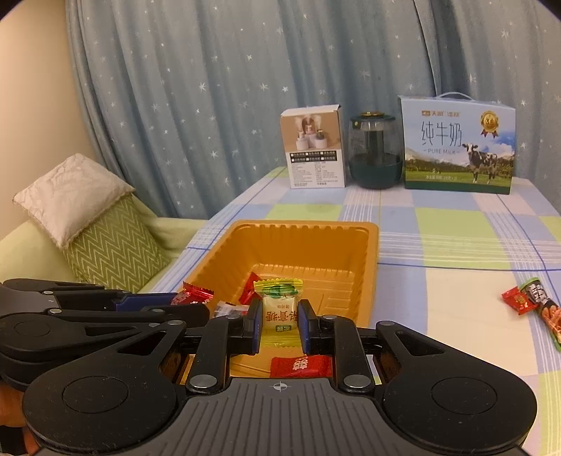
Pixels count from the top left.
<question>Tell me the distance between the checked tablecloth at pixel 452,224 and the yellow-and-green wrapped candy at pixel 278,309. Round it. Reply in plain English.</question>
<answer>Around 41 cm, point to point.</answer>
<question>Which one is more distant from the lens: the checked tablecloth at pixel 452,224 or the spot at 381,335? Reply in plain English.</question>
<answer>That's the checked tablecloth at pixel 452,224.</answer>
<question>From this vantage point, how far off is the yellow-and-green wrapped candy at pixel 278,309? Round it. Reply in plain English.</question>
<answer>I'd say 14 cm.</answer>
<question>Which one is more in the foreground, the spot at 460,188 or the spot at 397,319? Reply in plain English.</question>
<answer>The spot at 397,319 is the nearer one.</answer>
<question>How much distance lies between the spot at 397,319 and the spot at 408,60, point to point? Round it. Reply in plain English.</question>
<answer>Somewhere around 61 cm.</answer>
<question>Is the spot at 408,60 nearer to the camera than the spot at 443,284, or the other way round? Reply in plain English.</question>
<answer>Going with the spot at 443,284.</answer>
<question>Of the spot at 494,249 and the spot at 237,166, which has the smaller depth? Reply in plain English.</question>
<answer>I'd say the spot at 494,249.</answer>
